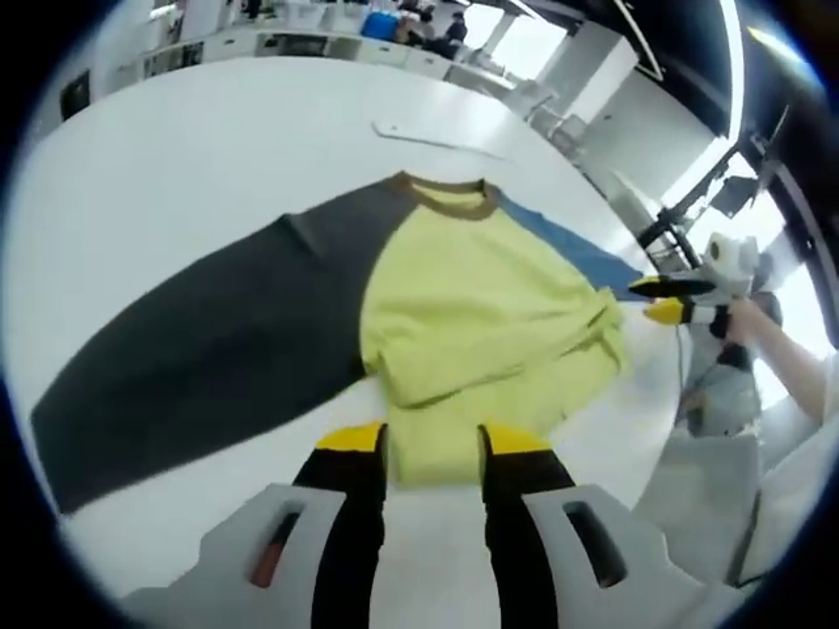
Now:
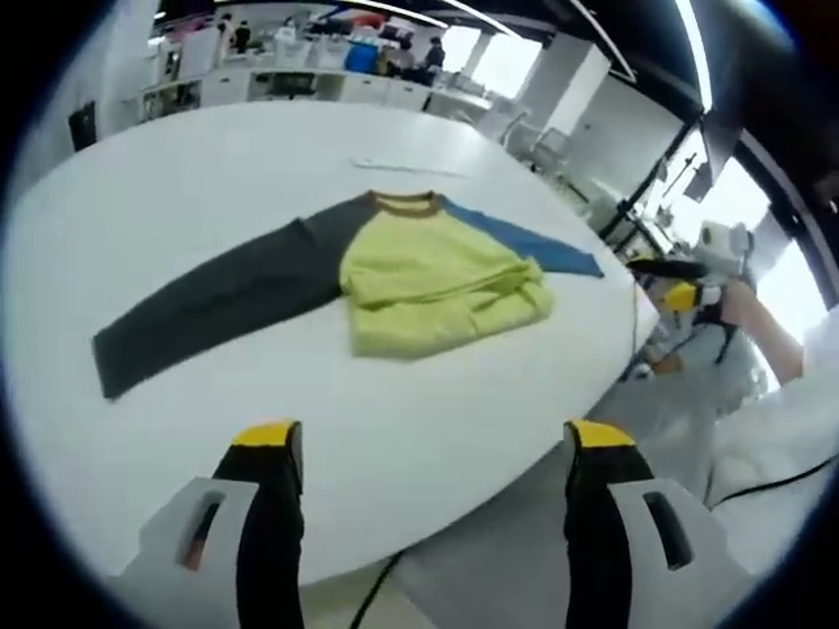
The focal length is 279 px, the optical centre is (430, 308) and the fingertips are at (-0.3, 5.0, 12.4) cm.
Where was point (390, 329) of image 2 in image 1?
[442, 440]
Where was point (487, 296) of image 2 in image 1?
[569, 356]
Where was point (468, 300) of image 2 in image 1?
[555, 372]
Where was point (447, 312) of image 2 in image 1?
[528, 395]
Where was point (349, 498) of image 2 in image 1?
out of view
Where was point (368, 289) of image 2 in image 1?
[407, 363]
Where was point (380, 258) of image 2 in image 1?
[424, 294]
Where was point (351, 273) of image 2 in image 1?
[380, 329]
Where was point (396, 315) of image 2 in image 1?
[453, 410]
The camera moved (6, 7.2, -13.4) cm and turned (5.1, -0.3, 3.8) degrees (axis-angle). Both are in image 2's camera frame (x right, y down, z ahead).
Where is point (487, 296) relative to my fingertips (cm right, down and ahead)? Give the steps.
Match in image 1: (569, 356)
Lens distortion: too large to triangulate
Depth by eye ≈ 35.4 cm
Right of the camera = (x − centre x) × depth / focal length = (487 − 430) × 35.4 / 279 = 7.2 cm
Down from the camera = (y − centre y) × depth / focal length = (296 − 308) × 35.4 / 279 = -1.5 cm
From the fingertips = (right, down, depth) − fingertips = (7.2, -1.5, 35.4) − (-0.3, 5.0, 12.4) = (7.5, -6.5, 23.0) cm
Is that point where the fingertips would close? no
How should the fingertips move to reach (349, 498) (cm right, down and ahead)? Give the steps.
Match in image 1: out of view, so can't triangulate
Depth by eye ≈ 17.7 cm
Right of the camera ≈ -6.5 cm
Down from the camera ≈ 15.2 cm
From the fingertips = (right, down, depth) − fingertips = (-6.5, 15.2, 17.7) − (-0.3, 5.0, 12.4) = (-6.2, 10.2, 5.3) cm
Is that point where the fingertips would close? no
